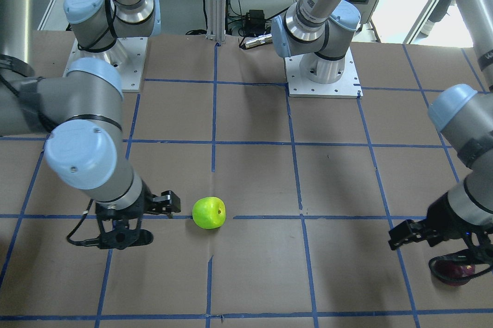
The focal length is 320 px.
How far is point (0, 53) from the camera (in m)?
0.441
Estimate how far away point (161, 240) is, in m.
0.812
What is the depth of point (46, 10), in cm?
227.3
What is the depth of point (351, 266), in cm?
80.6
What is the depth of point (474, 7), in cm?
54.8
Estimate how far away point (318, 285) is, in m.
0.776
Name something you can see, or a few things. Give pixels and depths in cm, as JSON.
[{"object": "aluminium frame post", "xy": [216, 31], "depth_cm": 116.0}]
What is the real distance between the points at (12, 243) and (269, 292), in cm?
64.1
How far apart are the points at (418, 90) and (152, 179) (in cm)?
93.7
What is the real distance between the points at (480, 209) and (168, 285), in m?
0.636
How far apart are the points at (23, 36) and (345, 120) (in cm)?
86.7
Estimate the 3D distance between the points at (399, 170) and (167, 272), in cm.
71.0
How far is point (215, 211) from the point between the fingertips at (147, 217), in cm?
17.5
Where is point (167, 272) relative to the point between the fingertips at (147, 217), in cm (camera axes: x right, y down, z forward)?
2.0, 14.7, 9.9
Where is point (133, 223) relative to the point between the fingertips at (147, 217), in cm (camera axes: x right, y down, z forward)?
-7.9, 4.0, 15.8
